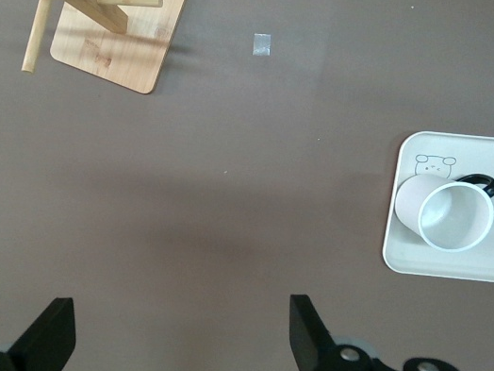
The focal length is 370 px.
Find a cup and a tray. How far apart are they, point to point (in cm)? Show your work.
Cup: at (448, 213), depth ≈ 55.0 cm
Tray: at (451, 157), depth ≈ 53.9 cm
Difference in the image plane ≈ 8.6 cm
Depth difference = 55.0 − 53.9 = 1.1 cm
Total distance = √(difference in the image plane² + depth difference²) = √(8.6² + 1.1²) = 8.7 cm
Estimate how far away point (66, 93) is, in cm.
54.8
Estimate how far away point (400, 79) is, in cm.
52.6
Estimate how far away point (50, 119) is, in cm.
55.5
